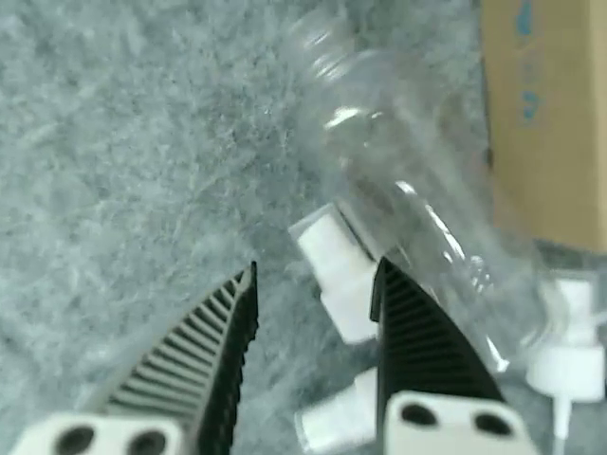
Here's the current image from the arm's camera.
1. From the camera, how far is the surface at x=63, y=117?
5.4 inches.
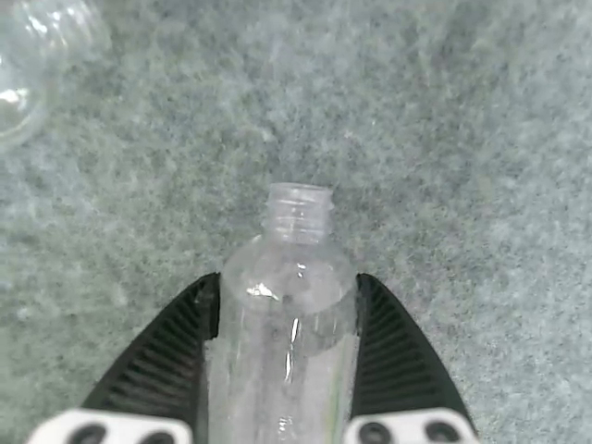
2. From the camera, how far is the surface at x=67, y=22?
4.7 inches.
